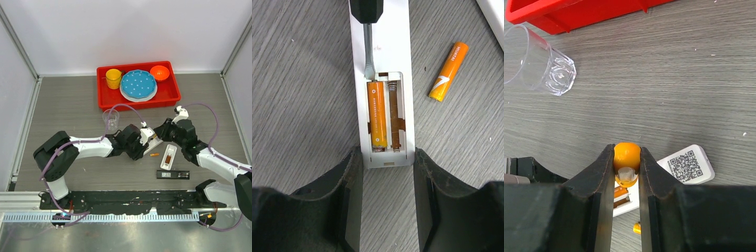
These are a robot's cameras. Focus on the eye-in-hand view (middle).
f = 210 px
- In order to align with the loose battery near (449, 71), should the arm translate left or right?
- right
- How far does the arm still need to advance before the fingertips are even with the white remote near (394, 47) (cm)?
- 3.3 cm
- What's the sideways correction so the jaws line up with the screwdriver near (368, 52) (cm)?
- left 1.0 cm
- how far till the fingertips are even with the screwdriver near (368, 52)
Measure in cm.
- 1.8 cm
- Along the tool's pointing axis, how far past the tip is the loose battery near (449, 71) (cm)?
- 3.8 cm
